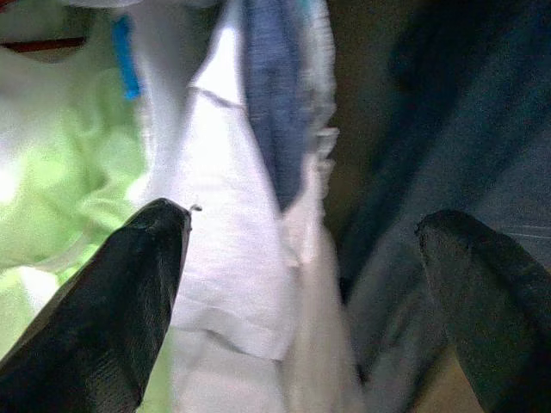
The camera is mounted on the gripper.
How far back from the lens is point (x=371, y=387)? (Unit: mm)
about 470 millimeters
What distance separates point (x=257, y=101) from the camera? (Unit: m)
about 0.186 meters
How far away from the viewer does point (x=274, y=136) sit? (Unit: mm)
about 200 millimeters
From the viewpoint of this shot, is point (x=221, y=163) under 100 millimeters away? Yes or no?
no
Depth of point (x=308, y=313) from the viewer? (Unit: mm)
about 365 millimeters
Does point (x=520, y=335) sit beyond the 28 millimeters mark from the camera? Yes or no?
yes
